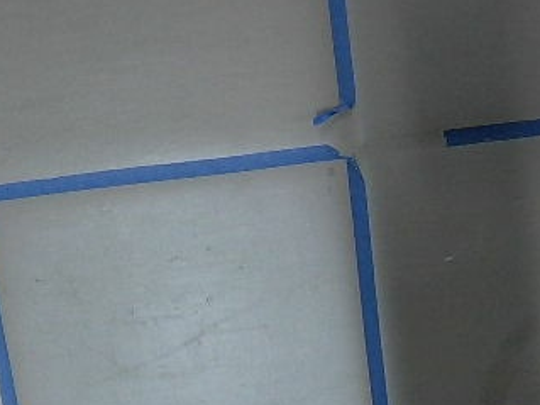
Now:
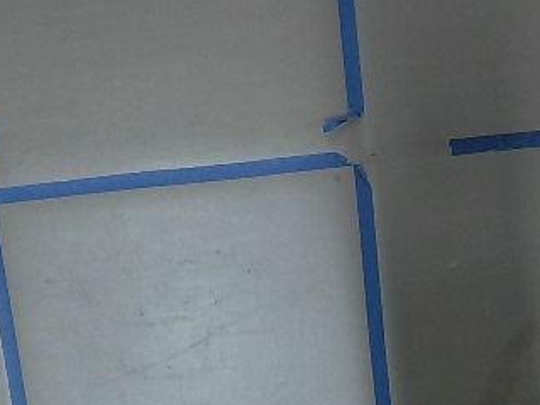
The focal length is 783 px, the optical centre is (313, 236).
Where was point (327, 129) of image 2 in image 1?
[318, 121]
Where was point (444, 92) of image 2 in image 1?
[438, 81]
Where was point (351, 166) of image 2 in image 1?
[343, 159]
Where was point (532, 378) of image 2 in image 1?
[531, 373]
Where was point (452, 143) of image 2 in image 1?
[447, 133]
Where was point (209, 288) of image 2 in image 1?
[200, 286]
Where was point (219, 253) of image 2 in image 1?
[209, 250]
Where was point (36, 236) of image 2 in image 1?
[23, 235]
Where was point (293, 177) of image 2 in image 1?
[284, 171]
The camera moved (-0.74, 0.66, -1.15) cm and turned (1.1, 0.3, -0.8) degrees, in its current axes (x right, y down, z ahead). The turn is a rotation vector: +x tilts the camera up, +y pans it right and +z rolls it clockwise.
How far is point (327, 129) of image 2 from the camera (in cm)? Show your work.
Match in image 1: (318, 121)
Lens distortion: small
With the camera's turn undone = (318, 121) rotated by (-1.1, -0.3, 0.8) degrees = (315, 136)
Shift in x = 315 - 327 = -12 px
Pixels from centre = 315 - 313 = 2 px
Depth = (focal length × move right - pixels from centre × move ahead) / shift = (783 × (-0.74) - 2 × (-1.15)) / (-12) = (-579.42 - (-2.3)) / (-12) = -577.12 / (-12) = 48.1 cm
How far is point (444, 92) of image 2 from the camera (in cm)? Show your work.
Match in image 1: (438, 81)
Lens distortion: small
With the camera's turn undone = (438, 81) rotated by (-1.1, -0.3, 0.8) degrees = (435, 98)
Shift in x = 435 - 444 = -9 px, too small to triangulate
Depth by eye ≈ 48.7 cm
